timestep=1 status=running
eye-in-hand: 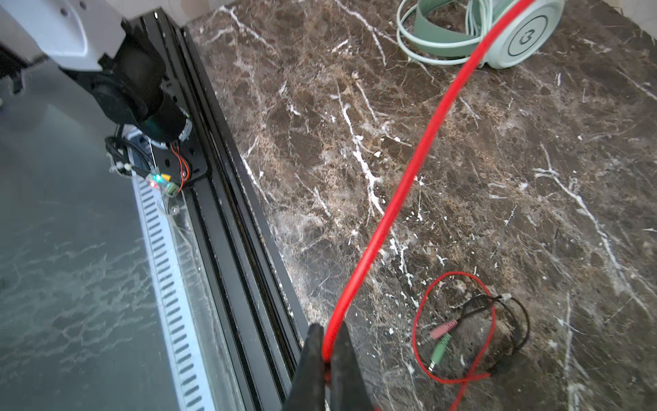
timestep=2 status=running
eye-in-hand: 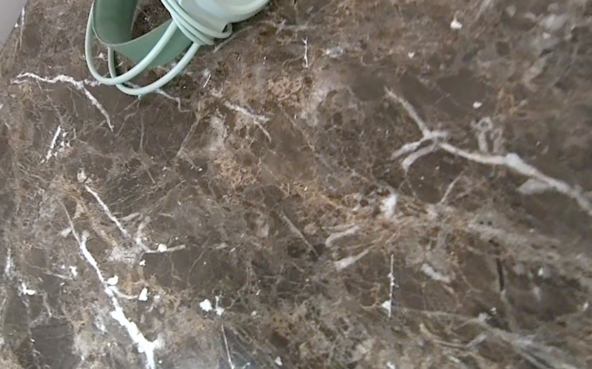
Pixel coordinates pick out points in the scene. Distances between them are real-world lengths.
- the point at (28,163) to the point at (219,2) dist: 29.9 cm
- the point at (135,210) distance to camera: 35.2 cm
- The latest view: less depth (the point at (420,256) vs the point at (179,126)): The point at (420,256)
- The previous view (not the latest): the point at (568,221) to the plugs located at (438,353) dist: 23.8 cm
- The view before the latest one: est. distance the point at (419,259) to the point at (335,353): 25.6 cm
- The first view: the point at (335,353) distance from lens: 7.4 cm
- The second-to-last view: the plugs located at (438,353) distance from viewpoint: 26.7 cm
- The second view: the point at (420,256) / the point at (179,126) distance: 22.2 cm
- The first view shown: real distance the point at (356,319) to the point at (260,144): 27.9 cm
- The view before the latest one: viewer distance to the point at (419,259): 30.0 cm
